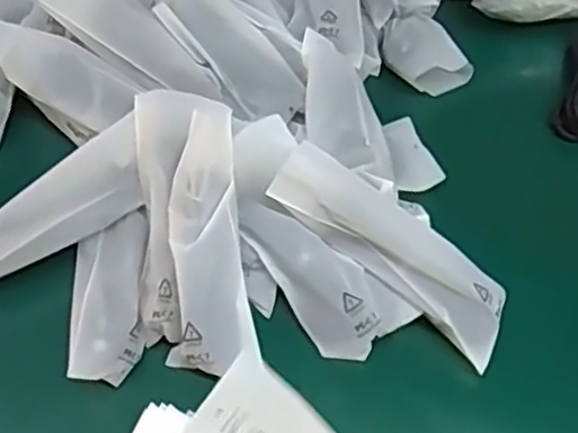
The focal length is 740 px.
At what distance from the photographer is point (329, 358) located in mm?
425

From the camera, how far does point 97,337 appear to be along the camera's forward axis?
1.314 feet

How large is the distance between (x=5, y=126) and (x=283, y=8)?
0.216 metres

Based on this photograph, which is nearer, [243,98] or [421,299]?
[421,299]

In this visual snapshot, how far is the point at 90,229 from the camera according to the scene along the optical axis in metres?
0.446

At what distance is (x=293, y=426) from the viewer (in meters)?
0.357

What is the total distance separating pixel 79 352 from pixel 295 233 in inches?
5.32

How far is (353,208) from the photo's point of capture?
0.415m

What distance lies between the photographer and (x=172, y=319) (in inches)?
16.10

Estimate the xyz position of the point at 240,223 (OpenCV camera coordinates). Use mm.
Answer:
(-28, 4, 425)

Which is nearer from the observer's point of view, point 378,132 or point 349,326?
point 349,326

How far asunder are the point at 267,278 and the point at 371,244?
0.067 m

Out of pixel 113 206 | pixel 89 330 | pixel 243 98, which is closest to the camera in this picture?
pixel 89 330

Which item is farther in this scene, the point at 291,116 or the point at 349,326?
the point at 291,116

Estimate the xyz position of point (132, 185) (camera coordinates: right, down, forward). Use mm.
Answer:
(-95, -19, 445)

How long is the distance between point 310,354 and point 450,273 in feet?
0.298

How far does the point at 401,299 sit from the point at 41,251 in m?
0.214

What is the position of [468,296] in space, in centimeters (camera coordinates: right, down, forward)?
(9.7, 4.3, 40.7)

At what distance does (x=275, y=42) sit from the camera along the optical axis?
19.12 inches

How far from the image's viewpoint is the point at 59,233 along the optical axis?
0.435 meters

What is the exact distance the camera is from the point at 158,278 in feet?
1.356

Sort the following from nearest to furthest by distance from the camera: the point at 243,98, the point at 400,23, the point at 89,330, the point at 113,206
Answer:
the point at 89,330 < the point at 113,206 < the point at 243,98 < the point at 400,23

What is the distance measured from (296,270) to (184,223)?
69 millimetres
